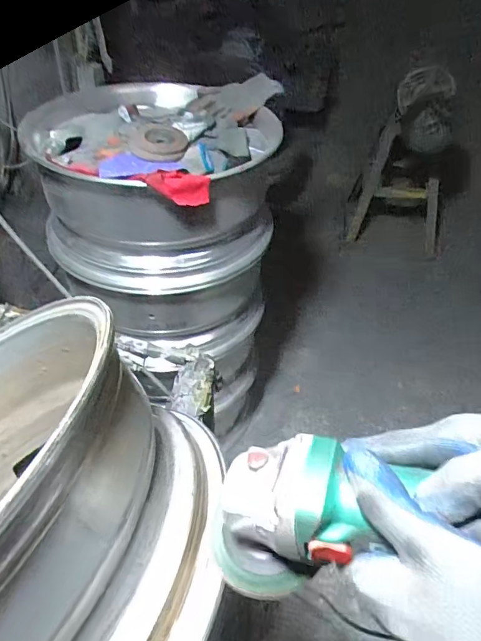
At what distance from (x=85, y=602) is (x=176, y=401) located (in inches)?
11.39

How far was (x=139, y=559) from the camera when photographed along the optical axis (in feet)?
1.13

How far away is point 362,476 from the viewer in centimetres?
28.5

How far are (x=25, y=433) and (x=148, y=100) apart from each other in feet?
2.50

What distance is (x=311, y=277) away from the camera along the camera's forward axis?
201.6cm

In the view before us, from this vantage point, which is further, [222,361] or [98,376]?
[222,361]

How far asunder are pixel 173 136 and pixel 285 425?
2.847 ft

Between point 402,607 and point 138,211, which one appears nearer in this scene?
point 402,607

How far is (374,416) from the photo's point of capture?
144.8 cm

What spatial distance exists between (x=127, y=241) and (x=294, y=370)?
2.542 feet

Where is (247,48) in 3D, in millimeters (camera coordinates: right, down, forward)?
(24, -932, 1589)

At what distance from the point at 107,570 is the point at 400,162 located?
1.95 meters

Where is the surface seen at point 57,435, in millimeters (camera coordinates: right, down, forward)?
(-109, 68, 275)

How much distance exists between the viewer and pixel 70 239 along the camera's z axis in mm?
894

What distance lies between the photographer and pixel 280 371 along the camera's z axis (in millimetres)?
1443

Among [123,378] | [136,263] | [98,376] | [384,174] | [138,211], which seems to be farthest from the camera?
[384,174]

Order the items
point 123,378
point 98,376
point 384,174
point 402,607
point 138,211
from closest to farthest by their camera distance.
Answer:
point 402,607 < point 98,376 < point 123,378 < point 138,211 < point 384,174

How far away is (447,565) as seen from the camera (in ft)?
0.81

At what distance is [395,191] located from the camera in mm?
1774

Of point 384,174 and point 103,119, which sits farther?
point 384,174

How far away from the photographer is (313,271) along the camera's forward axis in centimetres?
200.7

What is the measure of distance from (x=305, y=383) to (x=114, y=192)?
2.943 feet

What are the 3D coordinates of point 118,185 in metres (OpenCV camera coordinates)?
(-0.193, -0.212, 0.731)
